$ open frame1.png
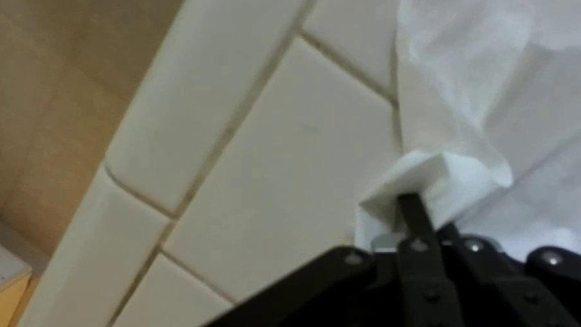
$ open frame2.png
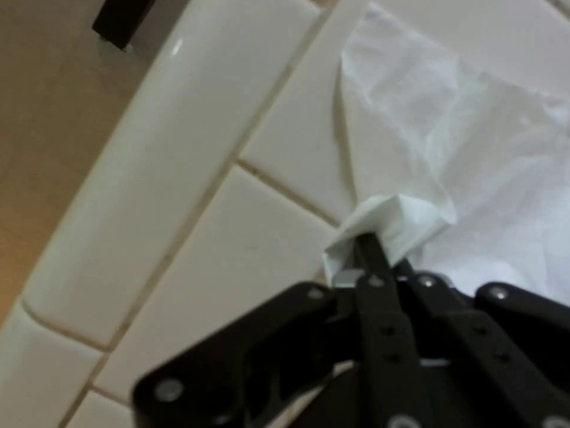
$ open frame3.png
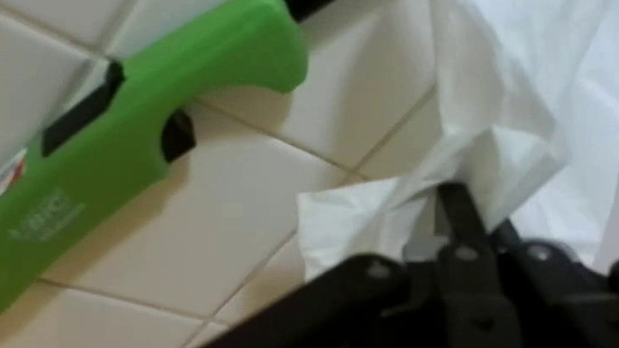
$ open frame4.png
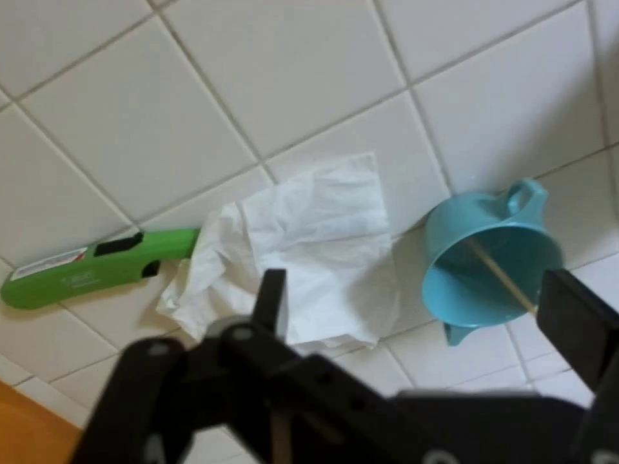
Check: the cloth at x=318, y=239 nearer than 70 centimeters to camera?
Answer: yes
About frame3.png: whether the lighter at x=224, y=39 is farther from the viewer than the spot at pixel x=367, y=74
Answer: no
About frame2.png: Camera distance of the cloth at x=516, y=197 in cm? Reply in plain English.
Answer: Along the camera's viewing axis, the cloth at x=516, y=197 is 16.4 centimeters out.
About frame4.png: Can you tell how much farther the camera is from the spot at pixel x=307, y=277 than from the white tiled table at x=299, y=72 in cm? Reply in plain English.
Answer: The difference in camera distance, the spot at pixel x=307, y=277 minus the white tiled table at x=299, y=72, is 10.6 centimeters.
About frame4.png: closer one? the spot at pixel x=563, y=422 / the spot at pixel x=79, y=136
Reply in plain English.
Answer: Comparing the spot at pixel x=563, y=422 and the spot at pixel x=79, y=136, the smaller distance from the camera belongs to the spot at pixel x=563, y=422.
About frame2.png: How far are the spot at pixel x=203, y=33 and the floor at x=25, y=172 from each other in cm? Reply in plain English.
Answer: A string stretched from the spot at pixel x=203, y=33 to the floor at x=25, y=172 would measure 107.1 centimeters.
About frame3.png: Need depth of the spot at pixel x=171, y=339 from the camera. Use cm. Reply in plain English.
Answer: From the look of it, the spot at pixel x=171, y=339 is 32.0 centimeters from the camera.
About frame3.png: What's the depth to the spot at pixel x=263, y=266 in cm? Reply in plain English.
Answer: From the look of it, the spot at pixel x=263, y=266 is 29.4 centimeters from the camera.
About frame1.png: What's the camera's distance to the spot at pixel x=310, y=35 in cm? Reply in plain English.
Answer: The spot at pixel x=310, y=35 is at a depth of 16.1 centimeters.
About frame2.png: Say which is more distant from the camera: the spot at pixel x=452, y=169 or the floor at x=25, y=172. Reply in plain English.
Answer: Seen from the camera, of the spot at pixel x=452, y=169 and the floor at x=25, y=172 the further one is the floor at x=25, y=172.
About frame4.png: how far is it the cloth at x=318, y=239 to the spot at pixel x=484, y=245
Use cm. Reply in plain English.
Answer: The cloth at x=318, y=239 and the spot at pixel x=484, y=245 are 12.9 centimeters apart.
